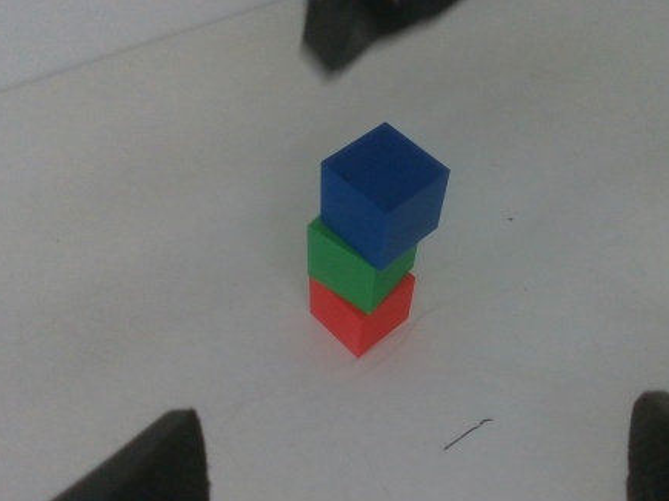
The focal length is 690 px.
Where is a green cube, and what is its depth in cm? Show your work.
Location: (362, 283)
Edge pixels: (307, 255), (399, 282)
Apparent size = √((399 - 307)² + (282 - 255)²) = 96 px
Real size ≈ 6.0 cm
Depth = focal length · real size / apparent size = 690 · 6.0 / 96 = 43.1 cm
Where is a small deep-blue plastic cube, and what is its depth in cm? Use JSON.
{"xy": [382, 192], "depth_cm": 37.3}
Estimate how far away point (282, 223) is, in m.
0.557
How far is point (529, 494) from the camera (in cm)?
43.8
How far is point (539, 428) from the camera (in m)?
0.464
